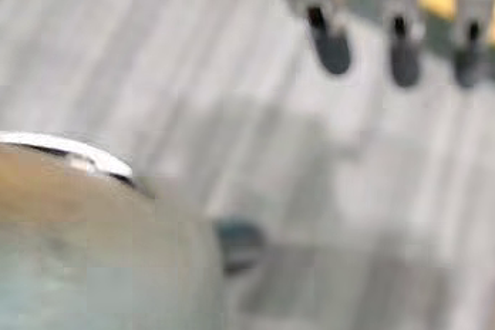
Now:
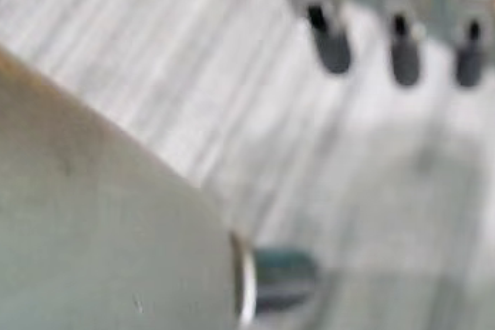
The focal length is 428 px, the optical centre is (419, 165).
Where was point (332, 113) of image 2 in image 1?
[274, 95]
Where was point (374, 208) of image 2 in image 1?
[314, 182]
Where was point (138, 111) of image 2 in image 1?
[78, 91]
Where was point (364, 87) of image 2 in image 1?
[303, 70]
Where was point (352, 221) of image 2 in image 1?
[293, 194]
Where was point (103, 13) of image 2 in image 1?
out of view
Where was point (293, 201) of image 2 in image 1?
[238, 176]
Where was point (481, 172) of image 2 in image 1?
[411, 149]
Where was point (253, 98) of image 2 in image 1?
[195, 79]
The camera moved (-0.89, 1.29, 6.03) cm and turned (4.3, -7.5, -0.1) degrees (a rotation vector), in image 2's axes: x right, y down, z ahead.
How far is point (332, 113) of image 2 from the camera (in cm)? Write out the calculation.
Same point in image 1: (274, 95)
Lens distortion: small
With the camera's turn undone = (274, 95) rotated by (-4.3, 7.5, 0.1) degrees = (335, 129)
Parallax in y = 129 − 113 = 16 px
Pixels from centre = 129 − 165 = -36 px
Depth = (focal length × move down − pixels from centre × move ahead) ÷ parallax = (428 × 1.29 − (-36) × 6.03) ÷ 16 = (552.12 − (-217.08)) ÷ 16 = 769.2 ÷ 16 = 48.1 cm
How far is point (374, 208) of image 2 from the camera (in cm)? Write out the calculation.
Same point in image 1: (314, 182)
Lens distortion: small
With the camera's turn undone = (314, 182) rotated by (-4.3, 7.5, 0.1) degrees = (371, 213)
Parallax in y = 213 − 208 = 5 px, too small to triangulate
Depth ≈ 47.4 cm
